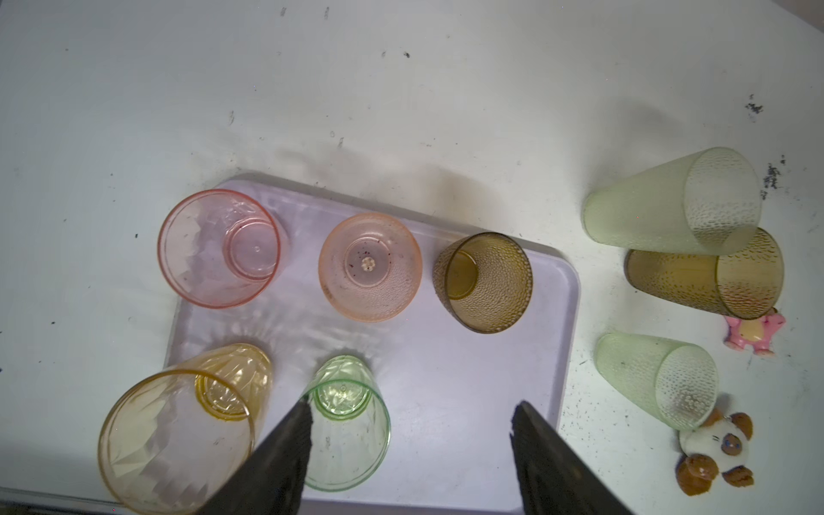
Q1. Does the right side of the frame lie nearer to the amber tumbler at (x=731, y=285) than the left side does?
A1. Yes.

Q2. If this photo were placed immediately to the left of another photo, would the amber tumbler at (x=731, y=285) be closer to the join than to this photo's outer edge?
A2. Yes.

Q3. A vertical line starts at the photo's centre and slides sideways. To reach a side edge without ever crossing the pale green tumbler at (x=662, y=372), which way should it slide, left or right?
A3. Left.

